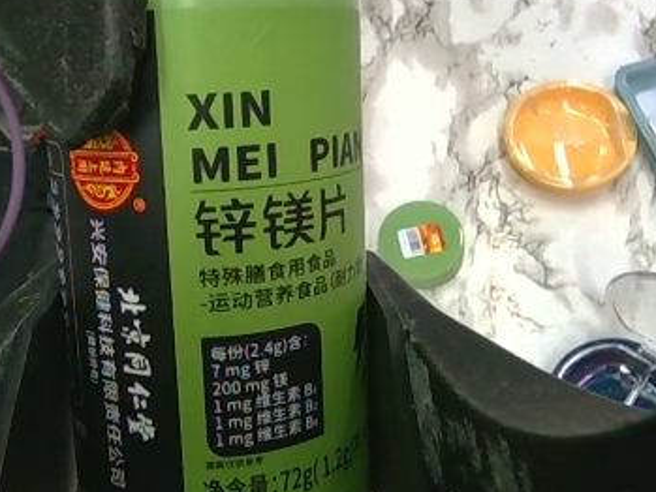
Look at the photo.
Which half of the photo would you search to find the green pill bottle near (209, 216), left or right?
=> left
After exchanging the two side halves of this picture, would the left half contain the small orange round dish near (570, 132)?
=> yes
